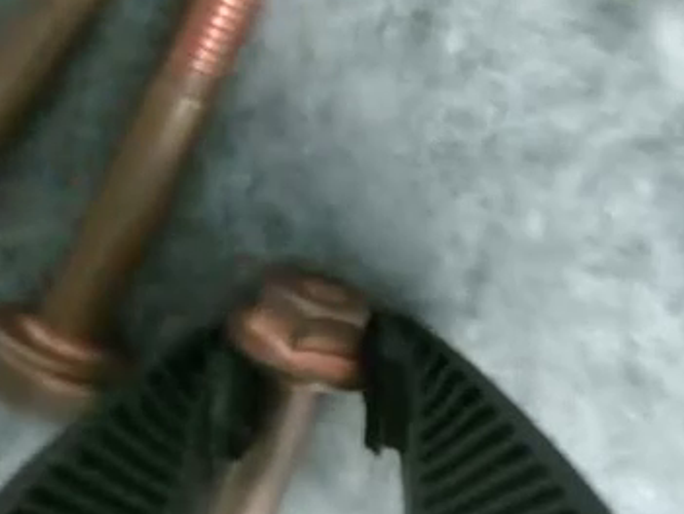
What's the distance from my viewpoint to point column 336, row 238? ~116 mm.
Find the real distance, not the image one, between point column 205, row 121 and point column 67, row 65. ~20 mm.
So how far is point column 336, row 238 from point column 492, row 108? ~27 mm.
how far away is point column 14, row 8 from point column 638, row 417 ~96 mm.
